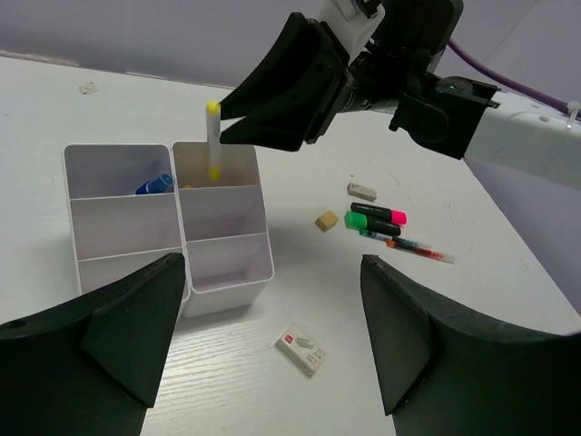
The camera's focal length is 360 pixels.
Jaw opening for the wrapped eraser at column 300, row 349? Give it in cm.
3.2cm.
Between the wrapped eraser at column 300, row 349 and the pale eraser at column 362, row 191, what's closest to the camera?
The wrapped eraser.
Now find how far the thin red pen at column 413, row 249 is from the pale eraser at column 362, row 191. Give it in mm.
135mm.
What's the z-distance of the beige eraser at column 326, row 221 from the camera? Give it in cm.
56.3cm.
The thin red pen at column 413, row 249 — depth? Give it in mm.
615mm.
